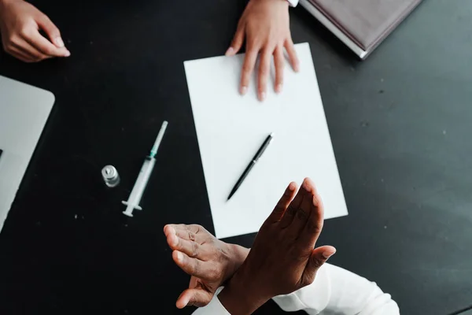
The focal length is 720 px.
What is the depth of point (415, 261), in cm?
118.7
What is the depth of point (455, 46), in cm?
124.1
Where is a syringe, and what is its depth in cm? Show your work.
Pixel: (143, 176)
Edges: (127, 215), (166, 121)
Size in the image = sqrt((166 - 127)^2 + (215 - 121)^2) = 102 px
Physical size ≈ 16.5 cm
Distance = focal length * physical size / size in the image = 720 * 16.5 / 102 = 116.5 cm
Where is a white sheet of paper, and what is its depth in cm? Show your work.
Pixel: (248, 131)
Edges: (223, 56), (326, 216)
Size in the image = sqrt((326 - 223)^2 + (216 - 56)^2) = 190 px
Physical size ≈ 31.7 cm
Distance = focal length * physical size / size in the image = 720 * 31.7 / 190 = 120.1 cm
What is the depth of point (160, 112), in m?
1.203
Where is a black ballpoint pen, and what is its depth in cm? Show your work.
Pixel: (252, 164)
Edges: (228, 199), (272, 133)
Size in the image = sqrt((272 - 228)^2 + (199 - 133)^2) = 79 px
Physical size ≈ 13.1 cm
Distance = focal length * physical size / size in the image = 720 * 13.1 / 79 = 119.4 cm
